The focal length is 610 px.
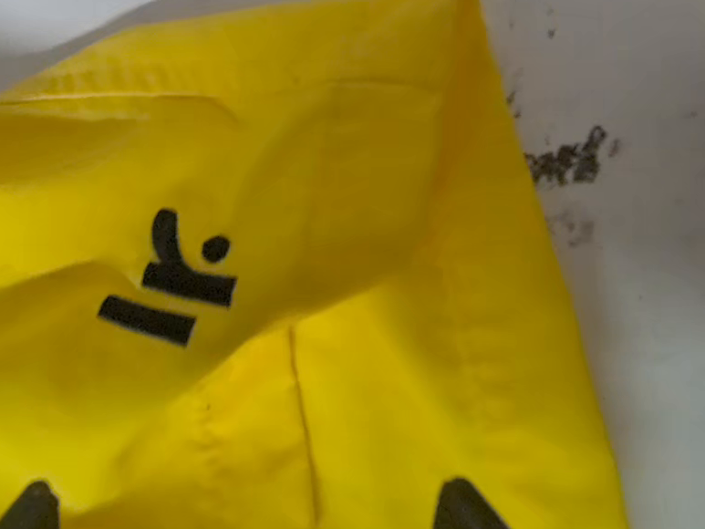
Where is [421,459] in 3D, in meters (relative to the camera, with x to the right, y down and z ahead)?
(0.013, 0.036, 0.139)

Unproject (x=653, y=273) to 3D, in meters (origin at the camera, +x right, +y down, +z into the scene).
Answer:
(0.063, 0.000, 0.147)

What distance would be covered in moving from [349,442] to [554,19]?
10.1 cm

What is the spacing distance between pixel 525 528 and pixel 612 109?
0.084m

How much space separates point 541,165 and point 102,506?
4.81 inches

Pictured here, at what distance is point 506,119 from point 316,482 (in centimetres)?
8.8

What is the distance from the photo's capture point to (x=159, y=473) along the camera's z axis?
0.475ft

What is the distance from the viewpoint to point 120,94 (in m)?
0.139

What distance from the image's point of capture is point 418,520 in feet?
0.464

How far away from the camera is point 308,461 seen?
0.150m

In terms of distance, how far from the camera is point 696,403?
0.148 meters

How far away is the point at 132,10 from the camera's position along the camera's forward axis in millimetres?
156

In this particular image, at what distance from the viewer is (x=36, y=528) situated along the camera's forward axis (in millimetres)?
84

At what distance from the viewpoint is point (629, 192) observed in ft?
0.478
